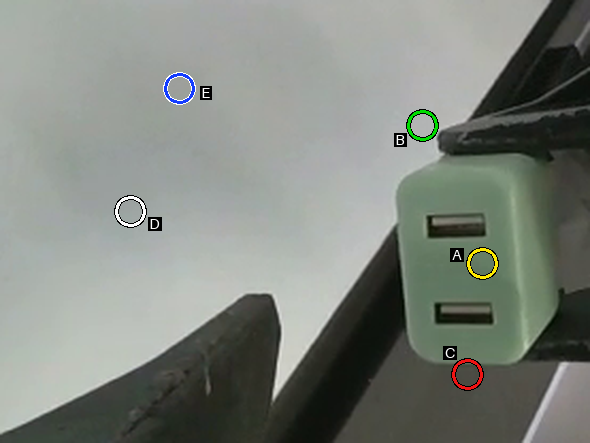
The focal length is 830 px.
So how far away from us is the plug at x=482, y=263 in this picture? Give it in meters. approximately 0.167 m
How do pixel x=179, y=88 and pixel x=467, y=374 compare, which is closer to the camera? pixel x=179, y=88
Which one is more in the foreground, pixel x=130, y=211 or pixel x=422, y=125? pixel x=130, y=211
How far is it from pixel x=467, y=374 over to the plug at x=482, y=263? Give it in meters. approximately 0.256 m
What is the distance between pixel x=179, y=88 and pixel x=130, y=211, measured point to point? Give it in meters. approximately 0.046 m
